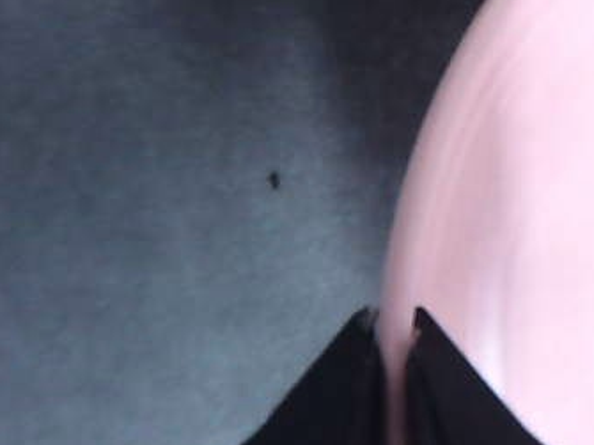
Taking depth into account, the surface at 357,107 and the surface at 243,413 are 99 mm apart.
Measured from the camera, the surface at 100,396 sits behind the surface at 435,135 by 129 mm.
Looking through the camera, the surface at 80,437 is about 246 mm away.
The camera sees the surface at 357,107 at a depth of 252 mm.
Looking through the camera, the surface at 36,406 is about 243 mm away.
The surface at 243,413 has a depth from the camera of 253 mm.
